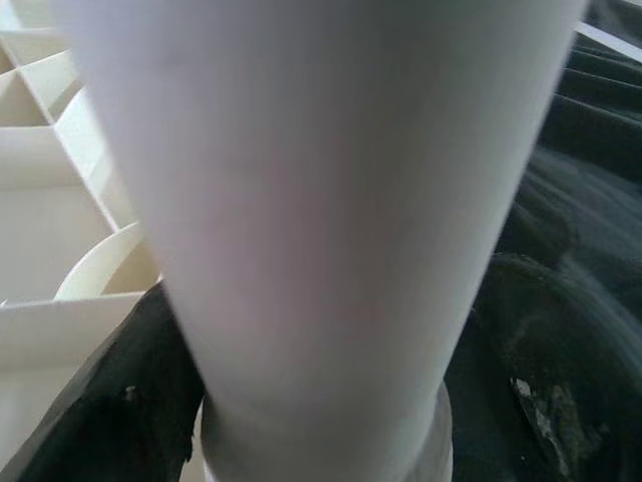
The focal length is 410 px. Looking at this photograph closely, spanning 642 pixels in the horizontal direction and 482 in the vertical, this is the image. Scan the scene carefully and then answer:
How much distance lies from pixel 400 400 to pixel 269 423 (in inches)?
0.80

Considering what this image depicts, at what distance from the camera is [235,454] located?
0.067 metres

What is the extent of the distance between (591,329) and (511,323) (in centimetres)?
1.3

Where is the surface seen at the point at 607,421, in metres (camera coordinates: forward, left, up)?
(0.058, -0.041, -0.027)

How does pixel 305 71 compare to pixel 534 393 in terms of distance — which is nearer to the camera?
pixel 305 71

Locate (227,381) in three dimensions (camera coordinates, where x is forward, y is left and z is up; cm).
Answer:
(6.4, 1.5, -2.3)

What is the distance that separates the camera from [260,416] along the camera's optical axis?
0.062 m

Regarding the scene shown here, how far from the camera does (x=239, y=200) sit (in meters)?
0.053

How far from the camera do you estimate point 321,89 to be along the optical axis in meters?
0.045

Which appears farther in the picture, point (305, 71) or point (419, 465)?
point (419, 465)

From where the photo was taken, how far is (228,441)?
67 millimetres

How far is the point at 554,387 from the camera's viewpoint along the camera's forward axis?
0.065m

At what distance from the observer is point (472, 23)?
0.044 metres

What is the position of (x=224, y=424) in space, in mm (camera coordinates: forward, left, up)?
(67, 16, -32)

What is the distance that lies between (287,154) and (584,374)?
56 millimetres

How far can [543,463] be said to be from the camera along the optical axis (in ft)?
0.220

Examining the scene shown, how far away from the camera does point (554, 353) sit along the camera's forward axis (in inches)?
2.61

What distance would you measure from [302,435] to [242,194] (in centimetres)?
3.7

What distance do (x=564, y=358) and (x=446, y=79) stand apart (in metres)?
0.049

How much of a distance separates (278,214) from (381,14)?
0.025 meters
